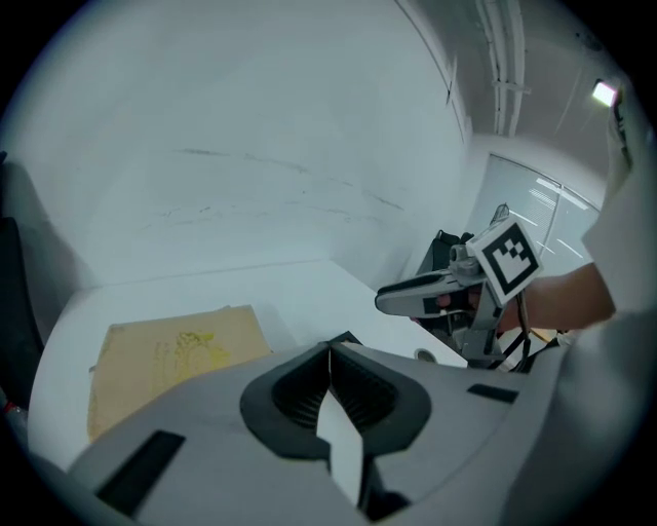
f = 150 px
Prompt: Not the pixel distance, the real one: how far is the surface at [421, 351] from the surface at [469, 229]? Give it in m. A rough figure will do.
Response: 2.38 m

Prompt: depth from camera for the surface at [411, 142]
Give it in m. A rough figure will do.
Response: 0.64 m

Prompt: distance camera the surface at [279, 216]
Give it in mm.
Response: 447 mm

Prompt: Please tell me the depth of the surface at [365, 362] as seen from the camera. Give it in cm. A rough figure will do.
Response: 7 cm

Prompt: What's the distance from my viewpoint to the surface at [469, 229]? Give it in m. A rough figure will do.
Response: 1.75 m

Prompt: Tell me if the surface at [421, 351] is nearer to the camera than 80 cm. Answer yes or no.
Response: yes

